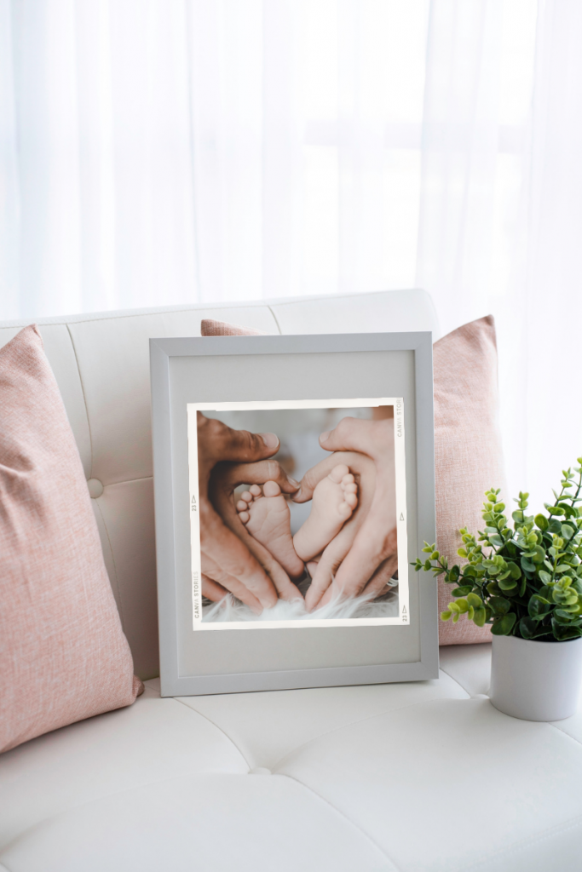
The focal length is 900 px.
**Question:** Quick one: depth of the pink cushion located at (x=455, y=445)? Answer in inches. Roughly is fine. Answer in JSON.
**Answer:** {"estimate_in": 44}

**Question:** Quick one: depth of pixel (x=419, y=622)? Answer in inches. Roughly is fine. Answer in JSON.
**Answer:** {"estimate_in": 42}

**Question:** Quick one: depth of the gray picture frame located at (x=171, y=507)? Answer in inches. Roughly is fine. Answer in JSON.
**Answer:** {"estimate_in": 41}

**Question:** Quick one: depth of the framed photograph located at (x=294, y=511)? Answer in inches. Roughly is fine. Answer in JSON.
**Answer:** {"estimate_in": 42}

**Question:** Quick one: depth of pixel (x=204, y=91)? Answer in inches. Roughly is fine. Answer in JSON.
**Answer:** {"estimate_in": 61}

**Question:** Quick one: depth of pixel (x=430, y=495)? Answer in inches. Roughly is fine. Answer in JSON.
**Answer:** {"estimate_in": 42}

